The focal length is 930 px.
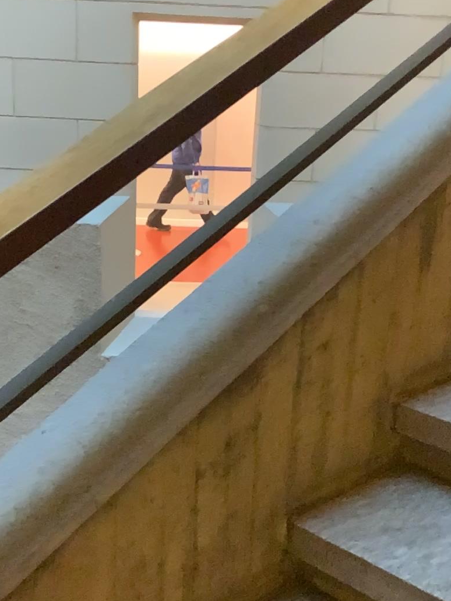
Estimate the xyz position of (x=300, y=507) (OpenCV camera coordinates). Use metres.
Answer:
(0.14, 0.39, 1.74)

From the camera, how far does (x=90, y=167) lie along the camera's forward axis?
1.32 meters

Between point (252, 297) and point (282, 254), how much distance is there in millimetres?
146

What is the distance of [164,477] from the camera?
146cm

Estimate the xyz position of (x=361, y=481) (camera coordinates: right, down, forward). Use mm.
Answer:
(274, 366, 1860)

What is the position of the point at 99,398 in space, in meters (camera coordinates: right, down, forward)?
(-0.21, 0.17, 1.56)

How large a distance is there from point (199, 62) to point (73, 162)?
0.33 metres

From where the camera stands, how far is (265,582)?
5.64 ft

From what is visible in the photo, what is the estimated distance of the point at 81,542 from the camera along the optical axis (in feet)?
4.48

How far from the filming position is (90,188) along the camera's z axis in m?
1.31

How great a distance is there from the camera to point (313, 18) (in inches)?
62.3

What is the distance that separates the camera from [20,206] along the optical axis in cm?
125

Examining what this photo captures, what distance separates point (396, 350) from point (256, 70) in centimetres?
67

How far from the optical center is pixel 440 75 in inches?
86.0

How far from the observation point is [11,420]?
1.39m
